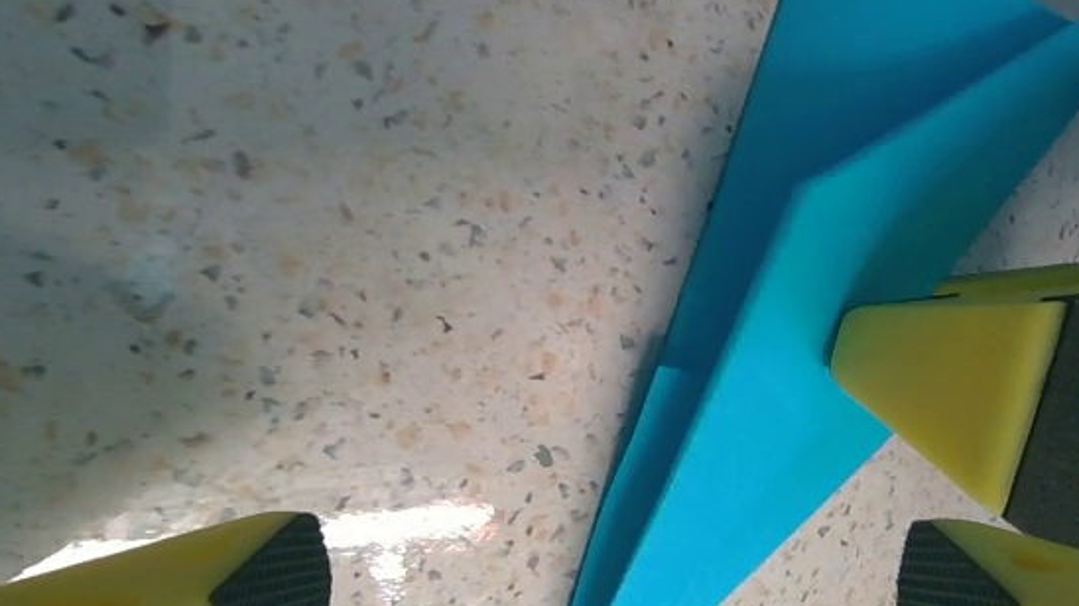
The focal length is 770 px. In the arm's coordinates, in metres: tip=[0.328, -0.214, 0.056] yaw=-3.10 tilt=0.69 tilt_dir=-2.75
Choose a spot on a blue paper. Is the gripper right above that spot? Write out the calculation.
Blue paper: pixel (914, 83)
Going straight down, the gripper lands at: (447, 420)
Error right in the image: about 0.107 m
Error up in the image: about 0.055 m
Image right, in the arm's axes = (cos(yaw), sin(yaw)) = (cos(-3.10), sin(-3.10)) = (-0.999, -0.042)
Image up, in the arm's axes = (-sin(yaw), cos(yaw)) = (0.042, -0.999)
Move = error right * image right + error up * image up = 0.107 * (-0.999, -0.042) + 0.055 * (0.042, -0.999) = (-0.105, -0.059) m
New position = tip + move = (0.328, -0.214) + (-0.105, -0.059) = (0.223, -0.273) m
Length of the move = sqrt((-0.105)^2 + (-0.059)^2) = 0.120 m
Lined up (within 0.02 m)? 0.120 >= 0.02, so no
